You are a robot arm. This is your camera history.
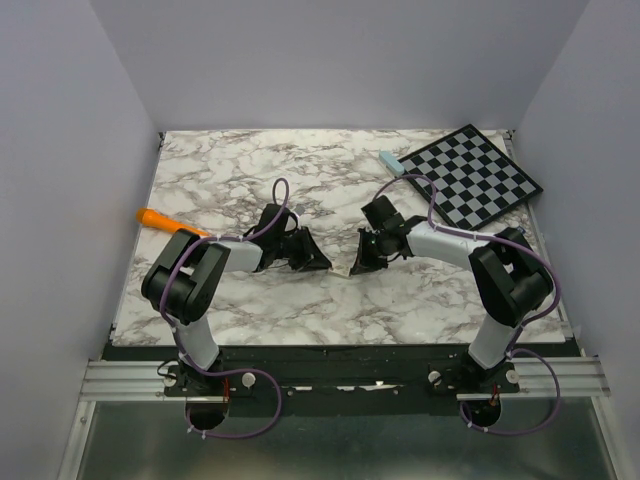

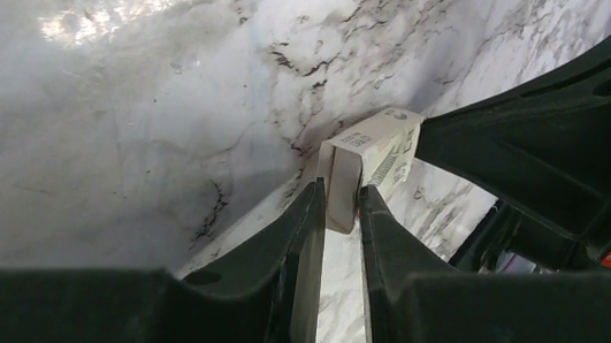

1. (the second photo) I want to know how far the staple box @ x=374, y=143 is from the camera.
6.2 inches
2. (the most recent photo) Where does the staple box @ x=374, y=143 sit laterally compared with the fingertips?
0.4 inches right
